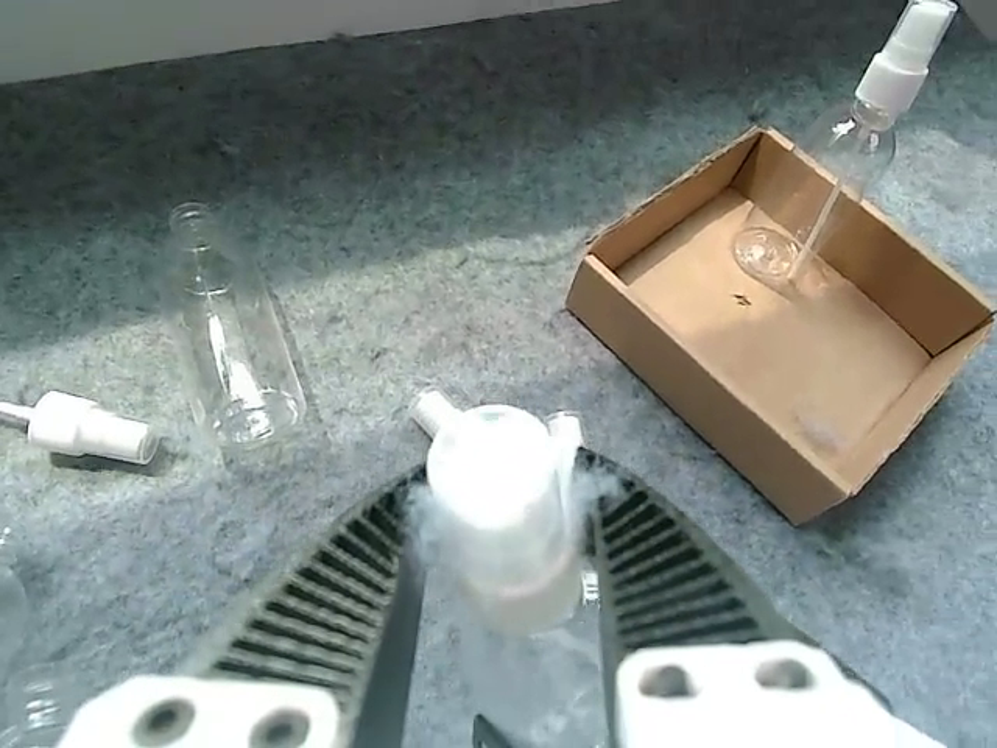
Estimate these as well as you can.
- How far does the camera sit from the box? Give it in mm. Just the number.
= 325
- check: width of the box < 300 mm? Answer yes or no.
= Yes
